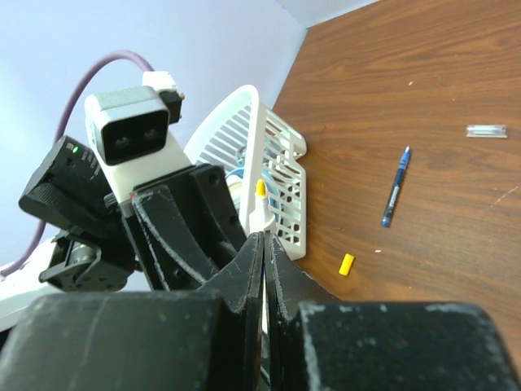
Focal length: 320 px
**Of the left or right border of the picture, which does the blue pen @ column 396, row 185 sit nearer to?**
Right.

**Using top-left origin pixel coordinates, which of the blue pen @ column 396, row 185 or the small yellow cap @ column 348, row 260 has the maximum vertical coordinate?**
The small yellow cap.

